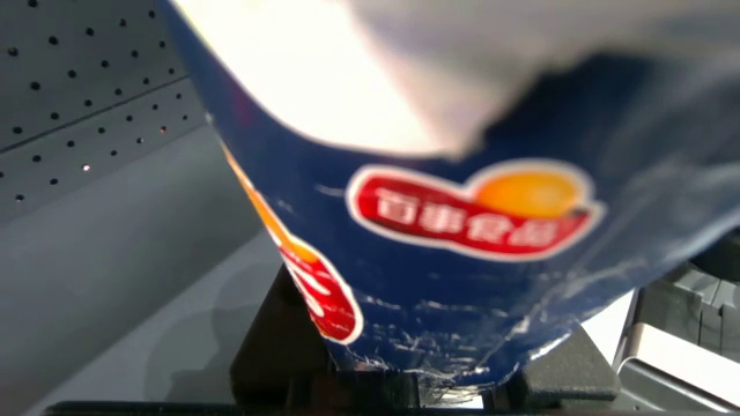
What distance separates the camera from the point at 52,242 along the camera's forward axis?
0.274m

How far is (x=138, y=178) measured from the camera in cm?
32.9

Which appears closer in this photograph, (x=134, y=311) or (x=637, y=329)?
(x=134, y=311)

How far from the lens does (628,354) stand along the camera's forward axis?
0.429 metres

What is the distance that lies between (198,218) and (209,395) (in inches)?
5.59

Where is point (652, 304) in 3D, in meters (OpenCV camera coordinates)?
(0.361, 0.116, 0.475)

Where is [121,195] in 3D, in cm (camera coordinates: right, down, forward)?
(-20.6, -1.5, 31.3)

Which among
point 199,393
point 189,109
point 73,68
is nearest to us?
point 199,393

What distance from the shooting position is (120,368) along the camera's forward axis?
22.4cm

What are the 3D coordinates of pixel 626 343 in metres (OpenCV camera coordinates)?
(0.308, 0.157, 0.448)

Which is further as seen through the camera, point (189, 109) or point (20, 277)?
point (189, 109)

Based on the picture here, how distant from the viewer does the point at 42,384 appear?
0.211 m

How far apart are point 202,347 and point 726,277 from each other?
0.598 metres

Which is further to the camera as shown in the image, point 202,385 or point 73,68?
point 73,68

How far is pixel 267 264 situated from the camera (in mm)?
285

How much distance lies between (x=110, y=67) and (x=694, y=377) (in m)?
0.639

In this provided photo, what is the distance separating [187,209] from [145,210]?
0.106 feet

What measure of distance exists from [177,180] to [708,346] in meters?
0.598

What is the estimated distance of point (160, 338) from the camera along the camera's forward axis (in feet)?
0.782

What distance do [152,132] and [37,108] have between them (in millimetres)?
89

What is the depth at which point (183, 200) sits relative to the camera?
318mm

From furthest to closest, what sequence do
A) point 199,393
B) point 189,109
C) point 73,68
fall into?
point 189,109 → point 73,68 → point 199,393

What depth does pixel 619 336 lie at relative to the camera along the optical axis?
482 millimetres
